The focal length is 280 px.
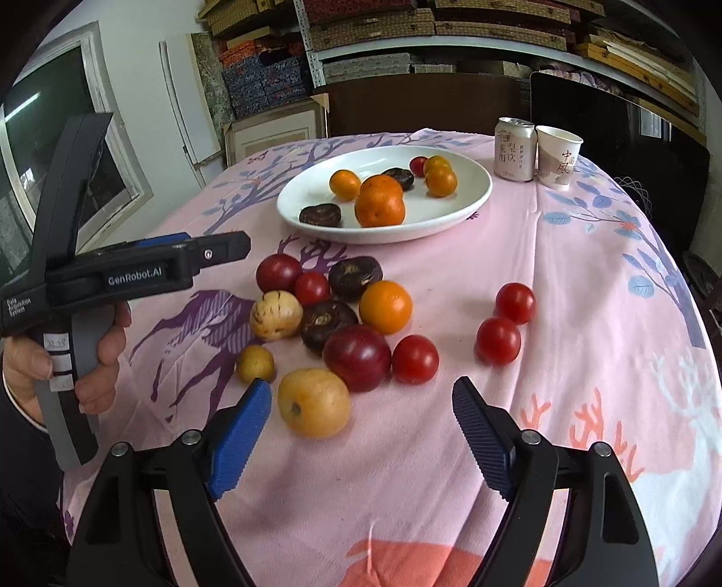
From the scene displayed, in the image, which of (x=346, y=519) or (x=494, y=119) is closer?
(x=346, y=519)

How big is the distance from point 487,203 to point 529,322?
0.593ft

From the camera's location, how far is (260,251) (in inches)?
11.68

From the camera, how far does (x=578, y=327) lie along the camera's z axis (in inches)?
6.36

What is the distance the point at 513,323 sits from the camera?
0.512 feet

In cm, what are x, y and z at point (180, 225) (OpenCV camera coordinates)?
(-33.2, -15.0, 41.2)

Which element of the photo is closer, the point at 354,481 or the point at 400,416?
the point at 354,481

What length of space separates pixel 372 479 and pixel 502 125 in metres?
0.42

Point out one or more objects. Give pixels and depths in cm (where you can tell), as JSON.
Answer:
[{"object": "yellow fruit", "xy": [314, 402], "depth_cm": 13.3}, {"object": "drink can", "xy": [514, 149], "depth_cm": 29.6}, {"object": "white plate", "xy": [469, 199]}, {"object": "paper cup", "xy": [557, 156], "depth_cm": 26.5}]

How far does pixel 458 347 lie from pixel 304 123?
4.203 ft

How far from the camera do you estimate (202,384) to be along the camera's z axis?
0.19 metres

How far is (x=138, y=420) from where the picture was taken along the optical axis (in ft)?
0.56

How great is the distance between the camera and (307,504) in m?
0.12

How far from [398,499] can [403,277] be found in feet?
0.56

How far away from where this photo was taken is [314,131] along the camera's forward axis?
1065 mm

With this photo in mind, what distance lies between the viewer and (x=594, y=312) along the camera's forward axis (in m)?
0.16

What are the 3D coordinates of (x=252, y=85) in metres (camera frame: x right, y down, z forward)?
(-0.604, -1.221, 1.066)

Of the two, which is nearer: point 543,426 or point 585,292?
point 543,426
